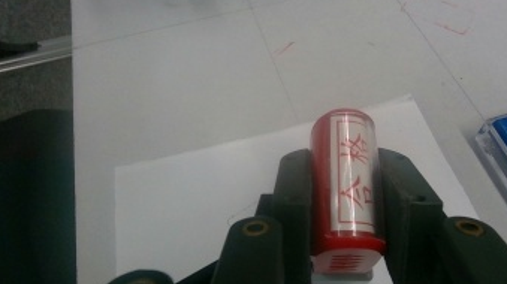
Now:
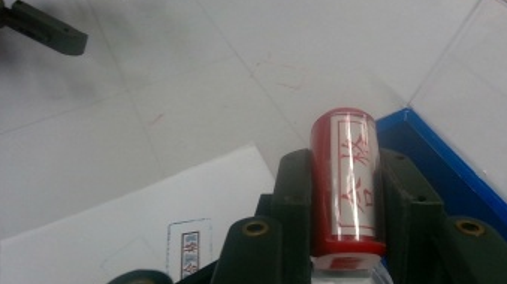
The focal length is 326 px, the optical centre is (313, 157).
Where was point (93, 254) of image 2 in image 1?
[217, 204]
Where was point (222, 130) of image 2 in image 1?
[367, 73]
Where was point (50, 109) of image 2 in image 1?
[164, 18]
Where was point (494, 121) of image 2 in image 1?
out of view
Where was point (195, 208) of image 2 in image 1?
hidden
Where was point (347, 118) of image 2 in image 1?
moved
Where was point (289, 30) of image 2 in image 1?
out of view
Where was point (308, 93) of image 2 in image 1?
[477, 42]
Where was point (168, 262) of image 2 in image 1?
hidden
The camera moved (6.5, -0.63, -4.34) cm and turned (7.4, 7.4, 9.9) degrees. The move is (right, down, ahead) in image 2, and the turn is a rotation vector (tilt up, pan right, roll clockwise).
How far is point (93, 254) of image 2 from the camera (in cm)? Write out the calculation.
Match in image 1: (217, 204)
Lens distortion: small
Without the rotation = (217, 204) rotated by (-7.4, -7.4, -9.9) degrees = (180, 272)
Shift in x = 180 - 93 = 87 px
Pixels from centre = 180 - 313 = -133 px
Depth = (focal length * move right - pixels from centre * move ahead) / shift = (326 * 6.5 - (-133) * (-4.34)) / 87 = (2119 - 577.22) / 87 = 1541.78 / 87 = 17.7 cm
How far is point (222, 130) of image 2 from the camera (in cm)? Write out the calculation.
Match in image 1: (367, 73)
Lens distortion: small
Without the rotation = (367, 73) rotated by (-7.4, -7.4, -9.9) degrees = (313, 113)
Shift in x = 313 - 222 = 91 px
Pixels from centre = 313 - 313 = 0 px
Depth = (focal length * move right - pixels from centre * move ahead) / shift = (326 * 6.5 - 0 * (-4.34)) / 91 = (2119 - 0) / 91 = 2119 / 91 = 23.3 cm
